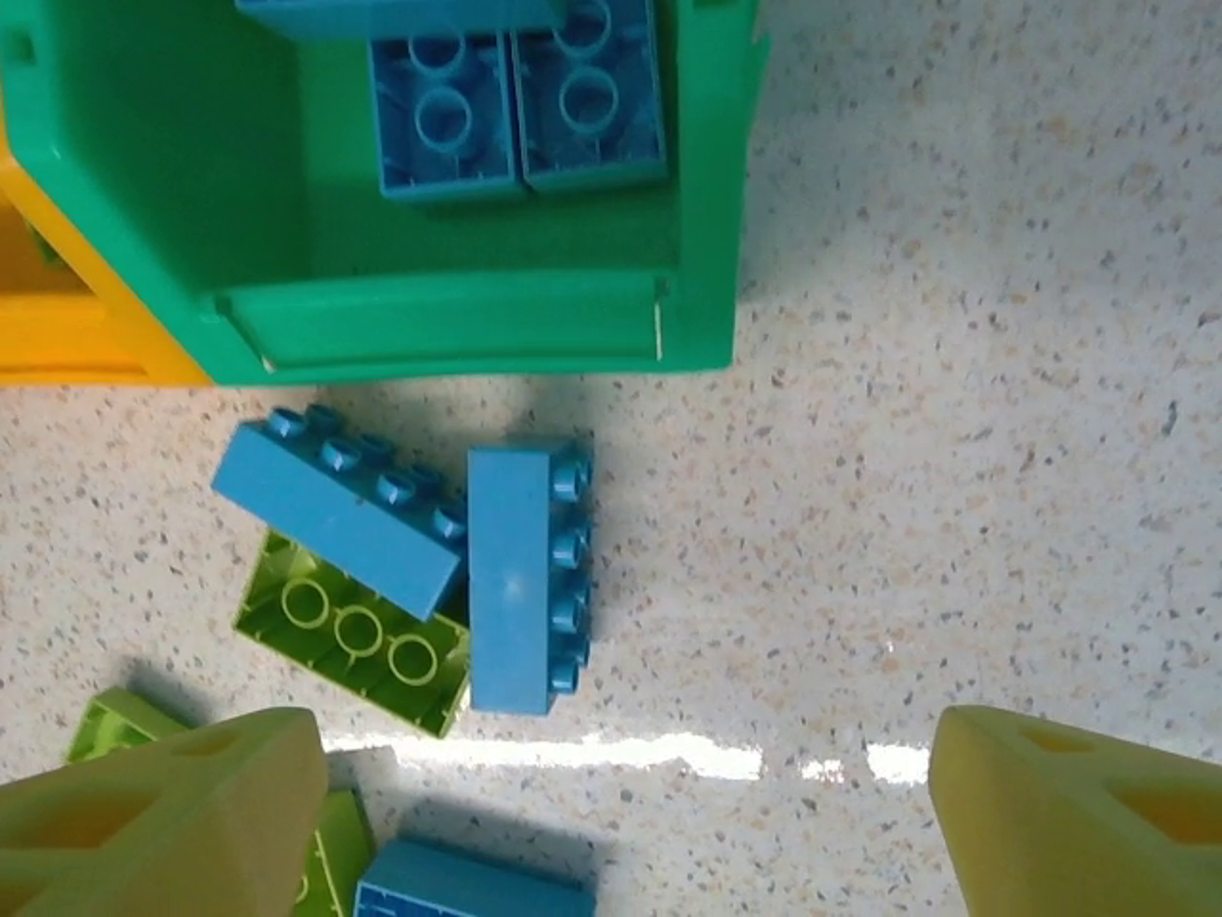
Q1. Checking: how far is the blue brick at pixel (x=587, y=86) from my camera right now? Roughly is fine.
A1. Around 165 mm.

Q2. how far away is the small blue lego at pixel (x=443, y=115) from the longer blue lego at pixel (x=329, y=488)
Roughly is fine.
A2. Around 91 mm.

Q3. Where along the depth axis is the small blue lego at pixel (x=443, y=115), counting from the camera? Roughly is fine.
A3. Around 171 mm.

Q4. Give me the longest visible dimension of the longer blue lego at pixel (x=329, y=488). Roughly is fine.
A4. Around 63 mm.

